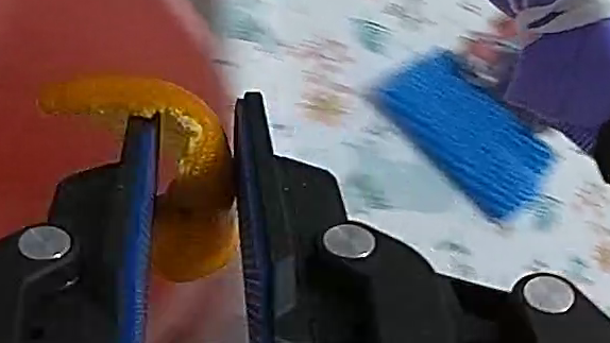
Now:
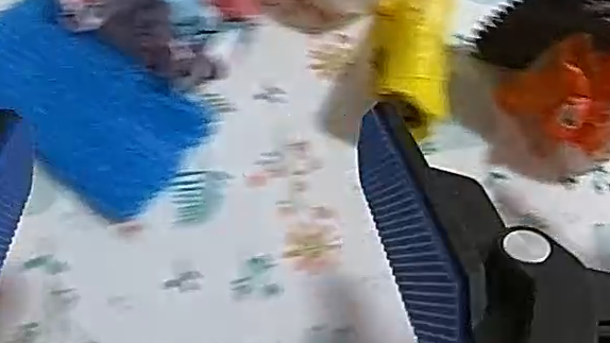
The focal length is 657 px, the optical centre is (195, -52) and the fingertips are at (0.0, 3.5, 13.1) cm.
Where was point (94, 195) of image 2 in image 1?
[483, 203]
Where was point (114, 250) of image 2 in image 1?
[497, 242]
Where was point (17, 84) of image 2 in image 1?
[435, 117]
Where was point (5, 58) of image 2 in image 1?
[427, 97]
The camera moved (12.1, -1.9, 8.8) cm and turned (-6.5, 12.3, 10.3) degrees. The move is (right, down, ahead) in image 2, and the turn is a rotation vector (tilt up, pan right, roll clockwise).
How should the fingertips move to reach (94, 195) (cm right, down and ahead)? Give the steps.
Same point in image 1: (483, 203)
Lens distortion: too large to triangulate
Estimated depth ≈ 20.3 cm
Right of the camera ≈ -3.3 cm
Down from the camera ≈ 8.1 cm
Offset = (right, down, depth) − fingertips = (-3.3, 8.1, 20.3) − (0.0, 3.5, 13.1) = (-3.3, 4.6, 7.2) cm
Would the fingertips close on that exact spot? no
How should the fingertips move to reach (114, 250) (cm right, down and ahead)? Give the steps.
Same point in image 1: (497, 242)
Lens distortion: too large to triangulate
Estimated depth ≈ 19.5 cm
Right of the camera ≈ -2.6 cm
Down from the camera ≈ 9.7 cm
Offset = (right, down, depth) − fingertips = (-2.6, 9.7, 19.5) − (0.0, 3.5, 13.1) = (-2.6, 6.2, 6.4) cm
Would the fingertips close on that exact spot? no
